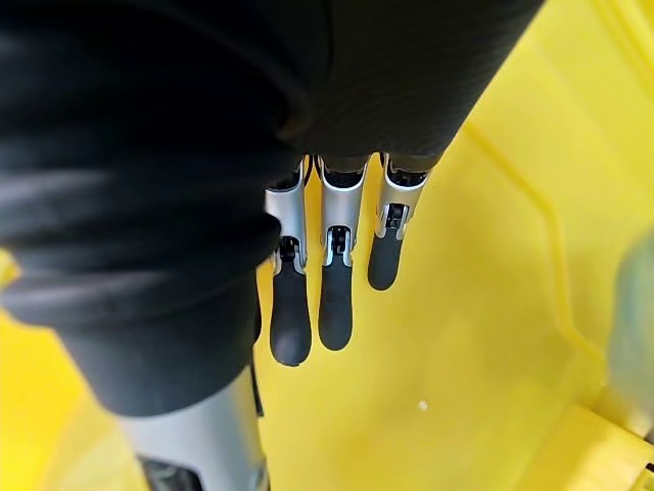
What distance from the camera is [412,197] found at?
11.8 centimetres

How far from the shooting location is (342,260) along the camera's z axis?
130mm

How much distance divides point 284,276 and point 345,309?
0.096 ft

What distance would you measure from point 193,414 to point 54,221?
4.3cm

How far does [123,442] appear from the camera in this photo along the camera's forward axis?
4.86 inches

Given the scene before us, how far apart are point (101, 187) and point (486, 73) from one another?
73 millimetres

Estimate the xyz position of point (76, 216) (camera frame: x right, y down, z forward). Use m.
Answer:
(-0.035, -0.006, 0.044)

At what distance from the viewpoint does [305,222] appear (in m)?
0.12

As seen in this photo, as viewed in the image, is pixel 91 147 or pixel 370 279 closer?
pixel 91 147

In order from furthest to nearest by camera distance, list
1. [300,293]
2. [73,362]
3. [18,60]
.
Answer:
1. [300,293]
2. [73,362]
3. [18,60]

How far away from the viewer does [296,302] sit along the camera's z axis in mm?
125

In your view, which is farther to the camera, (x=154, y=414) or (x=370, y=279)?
(x=370, y=279)

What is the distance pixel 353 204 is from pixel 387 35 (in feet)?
0.23

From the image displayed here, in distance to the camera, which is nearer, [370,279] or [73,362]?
[73,362]

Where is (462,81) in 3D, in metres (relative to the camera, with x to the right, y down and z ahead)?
(0.029, -0.036, 0.062)

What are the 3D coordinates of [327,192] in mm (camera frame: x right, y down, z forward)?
(4, -24, 114)

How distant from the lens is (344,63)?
0.178ft

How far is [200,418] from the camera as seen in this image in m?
0.06

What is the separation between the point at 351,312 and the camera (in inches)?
5.14

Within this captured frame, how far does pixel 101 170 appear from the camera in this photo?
42mm

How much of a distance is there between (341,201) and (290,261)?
0.03 m

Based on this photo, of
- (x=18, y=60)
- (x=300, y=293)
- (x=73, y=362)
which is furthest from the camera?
(x=300, y=293)
